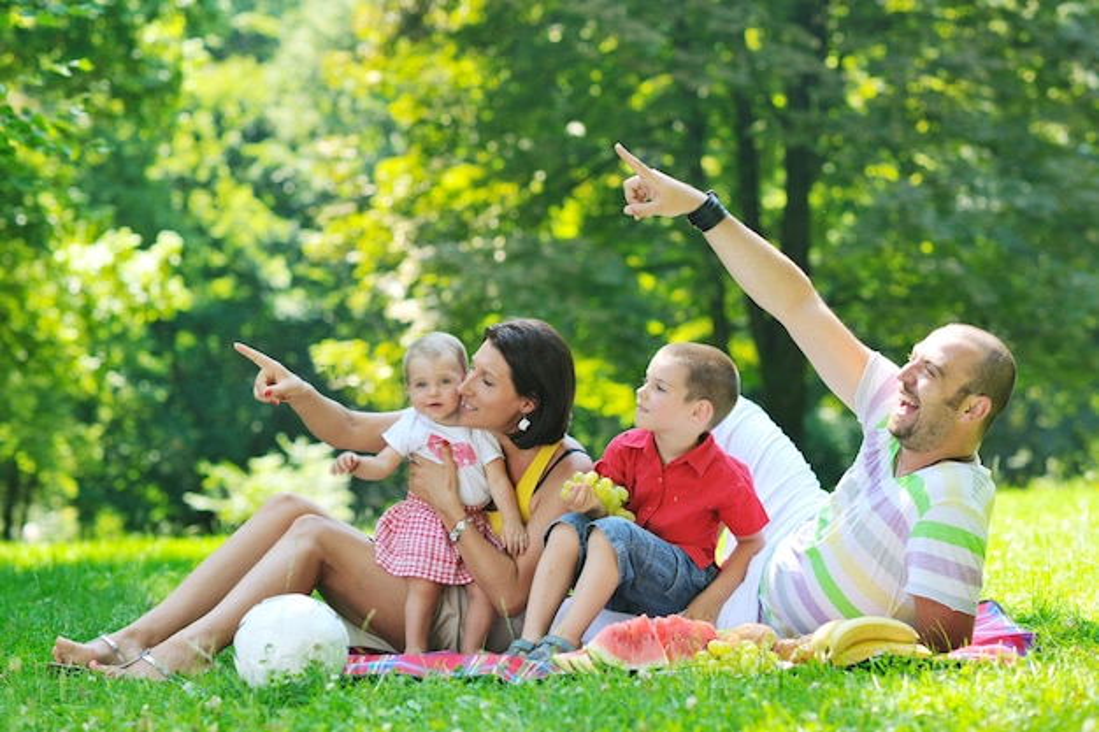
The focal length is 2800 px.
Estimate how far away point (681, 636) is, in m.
7.758
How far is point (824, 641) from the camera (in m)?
7.416
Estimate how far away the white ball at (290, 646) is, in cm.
763.3
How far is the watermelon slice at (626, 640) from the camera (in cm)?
760.2
